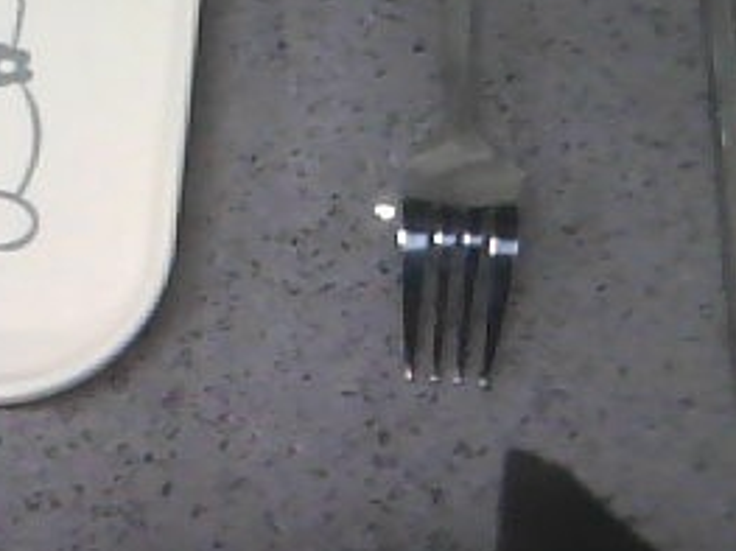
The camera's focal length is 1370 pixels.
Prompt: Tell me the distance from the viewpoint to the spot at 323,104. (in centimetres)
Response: 29.6 centimetres

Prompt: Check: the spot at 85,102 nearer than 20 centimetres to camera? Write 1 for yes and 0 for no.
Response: 0

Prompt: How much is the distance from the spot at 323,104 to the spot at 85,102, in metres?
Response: 0.051 metres

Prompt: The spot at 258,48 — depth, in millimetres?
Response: 300 millimetres

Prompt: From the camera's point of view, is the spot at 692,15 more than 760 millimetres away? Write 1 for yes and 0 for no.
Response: 0

